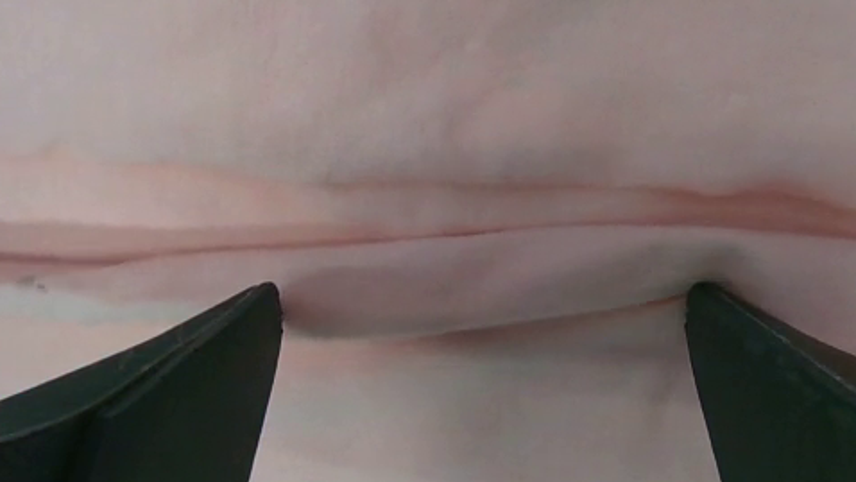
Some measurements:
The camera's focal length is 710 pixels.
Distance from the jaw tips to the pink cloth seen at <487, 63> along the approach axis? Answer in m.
About 0.037 meters
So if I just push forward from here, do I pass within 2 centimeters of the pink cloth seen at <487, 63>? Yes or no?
No
